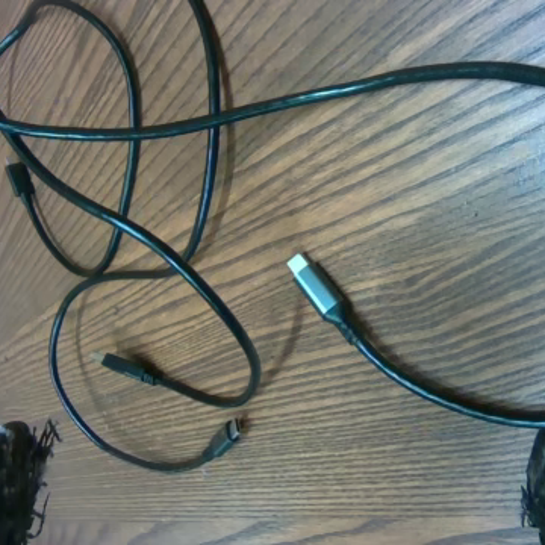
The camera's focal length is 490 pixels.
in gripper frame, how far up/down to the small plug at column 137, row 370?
down: 4.0 inches
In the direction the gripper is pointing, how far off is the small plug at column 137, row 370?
6.4 inches
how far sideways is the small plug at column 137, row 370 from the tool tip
left: 3.6 inches
